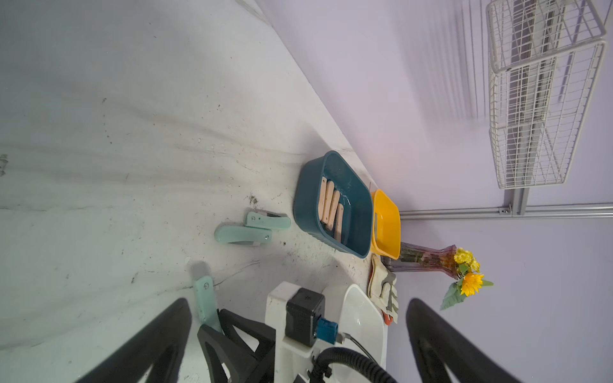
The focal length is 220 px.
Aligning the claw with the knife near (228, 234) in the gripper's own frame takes 10 cm to the left and 10 cm down.
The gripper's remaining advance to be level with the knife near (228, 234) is 18 cm.
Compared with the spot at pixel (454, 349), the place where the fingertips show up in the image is higher.
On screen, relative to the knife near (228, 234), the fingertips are lower.
